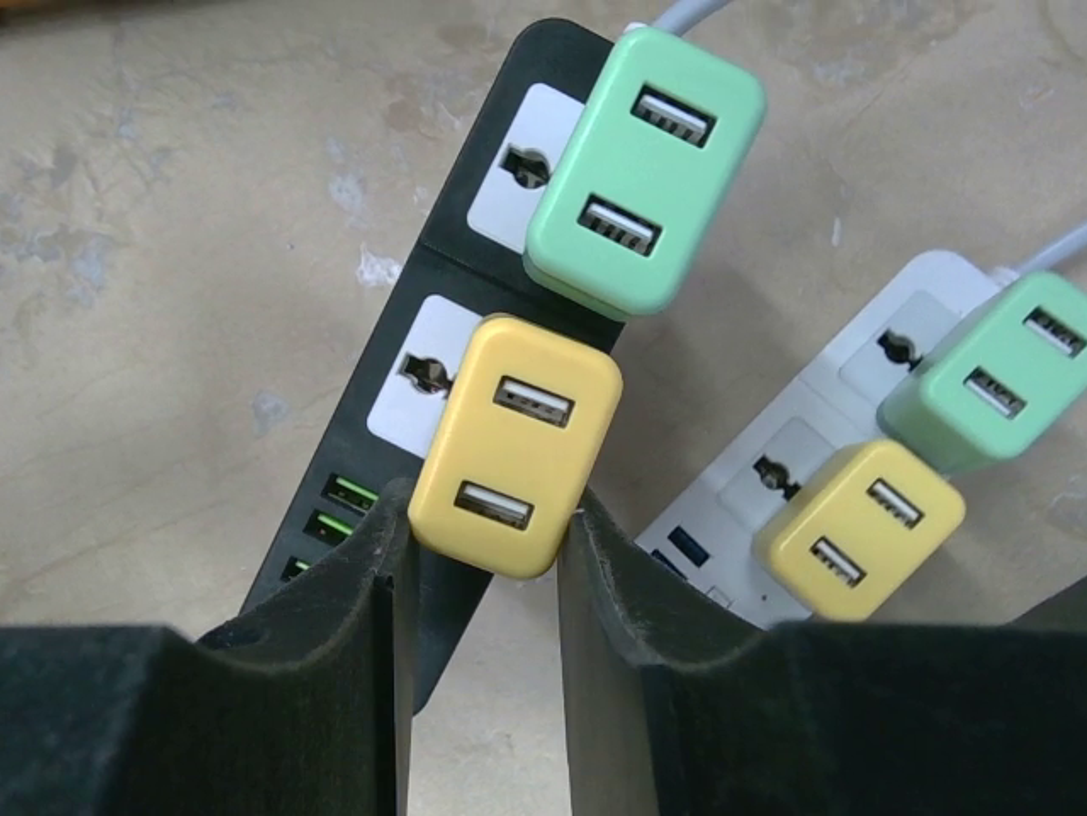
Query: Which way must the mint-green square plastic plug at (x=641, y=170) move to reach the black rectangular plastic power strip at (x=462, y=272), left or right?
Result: left
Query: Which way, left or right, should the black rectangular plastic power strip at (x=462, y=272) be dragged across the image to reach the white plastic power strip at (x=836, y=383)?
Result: right
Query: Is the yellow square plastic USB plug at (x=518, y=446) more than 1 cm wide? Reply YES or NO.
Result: YES.
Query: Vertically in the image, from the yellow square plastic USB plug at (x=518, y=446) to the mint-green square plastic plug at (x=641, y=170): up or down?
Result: up
